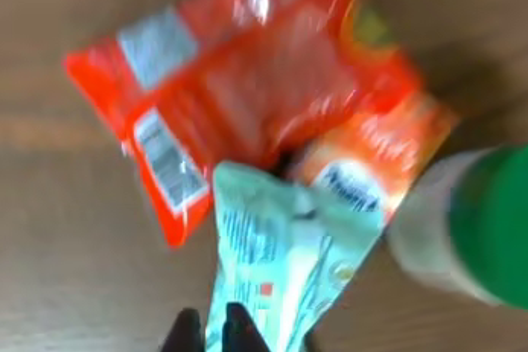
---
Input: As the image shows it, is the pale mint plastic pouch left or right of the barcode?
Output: right
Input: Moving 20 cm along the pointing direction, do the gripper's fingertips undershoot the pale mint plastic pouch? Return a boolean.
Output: false
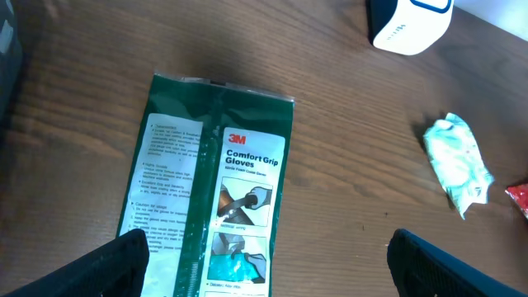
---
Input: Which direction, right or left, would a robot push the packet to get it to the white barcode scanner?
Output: right
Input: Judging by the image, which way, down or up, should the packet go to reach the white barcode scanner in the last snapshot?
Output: up
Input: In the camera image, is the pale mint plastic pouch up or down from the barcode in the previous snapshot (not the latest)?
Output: down
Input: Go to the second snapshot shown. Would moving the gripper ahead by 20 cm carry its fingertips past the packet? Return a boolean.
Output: true
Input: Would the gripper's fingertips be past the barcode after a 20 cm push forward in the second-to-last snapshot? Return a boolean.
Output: true
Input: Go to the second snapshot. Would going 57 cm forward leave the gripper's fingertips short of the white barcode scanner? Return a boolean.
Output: false
